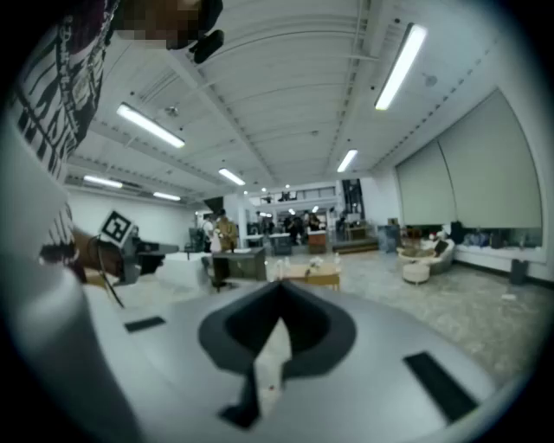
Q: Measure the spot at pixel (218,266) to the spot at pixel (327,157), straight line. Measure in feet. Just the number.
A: 12.2
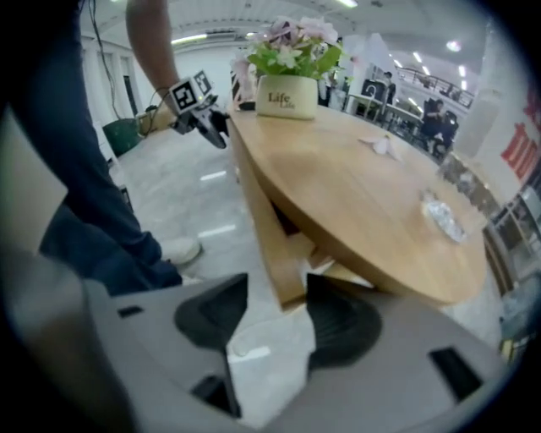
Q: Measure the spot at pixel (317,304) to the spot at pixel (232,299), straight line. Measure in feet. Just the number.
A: 0.2
